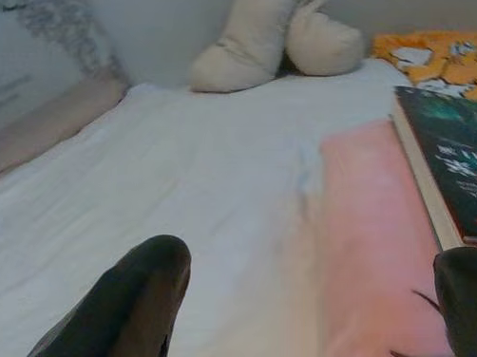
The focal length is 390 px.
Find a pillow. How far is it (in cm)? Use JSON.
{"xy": [324, 46], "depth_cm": 95.2}
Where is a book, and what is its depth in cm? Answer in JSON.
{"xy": [471, 149], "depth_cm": 23.2}
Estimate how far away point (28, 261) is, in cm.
43.5
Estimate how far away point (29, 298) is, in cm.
37.9
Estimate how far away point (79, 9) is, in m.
1.01
